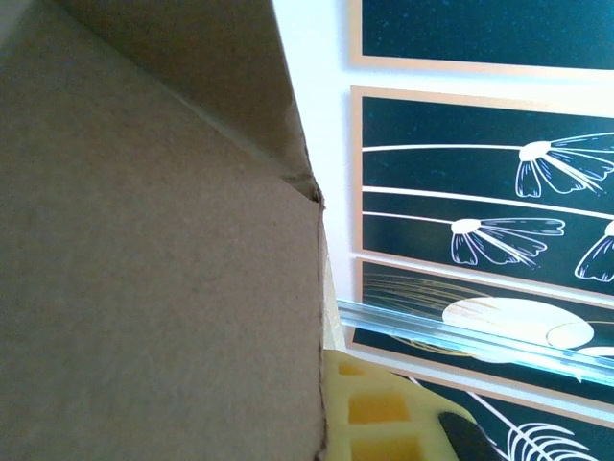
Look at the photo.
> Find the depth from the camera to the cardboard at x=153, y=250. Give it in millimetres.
Approx. 65 mm
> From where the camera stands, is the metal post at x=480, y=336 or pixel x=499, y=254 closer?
Pixel x=499, y=254
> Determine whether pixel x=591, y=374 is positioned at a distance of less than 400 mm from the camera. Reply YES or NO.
NO
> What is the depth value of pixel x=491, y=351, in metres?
Approx. 0.776 m
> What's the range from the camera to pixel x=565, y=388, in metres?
Approx. 0.735 m
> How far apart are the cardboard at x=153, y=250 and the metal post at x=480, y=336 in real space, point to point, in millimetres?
Approx. 842 mm
